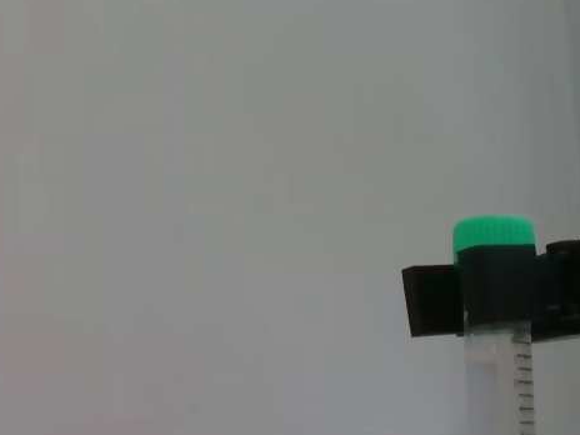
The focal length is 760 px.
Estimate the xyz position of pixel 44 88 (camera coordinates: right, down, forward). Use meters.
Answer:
(-0.152, -0.080, 0.478)

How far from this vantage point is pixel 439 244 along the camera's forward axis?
77.3 centimetres

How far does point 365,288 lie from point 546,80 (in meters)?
0.475

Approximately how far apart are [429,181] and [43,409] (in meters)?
0.450

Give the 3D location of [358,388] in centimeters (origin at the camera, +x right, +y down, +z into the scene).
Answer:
(5.9, 14.7, 66.0)

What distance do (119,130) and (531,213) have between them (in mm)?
577

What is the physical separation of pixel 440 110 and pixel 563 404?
372mm

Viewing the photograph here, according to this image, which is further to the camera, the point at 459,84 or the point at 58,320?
the point at 459,84

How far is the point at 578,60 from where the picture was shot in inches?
39.63

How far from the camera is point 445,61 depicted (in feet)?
2.683

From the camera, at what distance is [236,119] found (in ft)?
1.941

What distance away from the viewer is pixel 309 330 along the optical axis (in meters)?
0.623

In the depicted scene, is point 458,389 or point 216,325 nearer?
point 216,325

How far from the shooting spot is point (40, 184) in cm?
46.9

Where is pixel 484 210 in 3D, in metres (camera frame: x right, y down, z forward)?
(0.216, -0.008, 0.841)

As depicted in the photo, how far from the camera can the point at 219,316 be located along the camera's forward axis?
0.558 m

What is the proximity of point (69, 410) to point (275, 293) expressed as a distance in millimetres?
189

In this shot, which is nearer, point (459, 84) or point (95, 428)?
point (95, 428)

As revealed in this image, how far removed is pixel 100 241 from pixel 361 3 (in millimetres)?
370

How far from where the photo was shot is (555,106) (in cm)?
99.8

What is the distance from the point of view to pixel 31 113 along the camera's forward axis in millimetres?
470
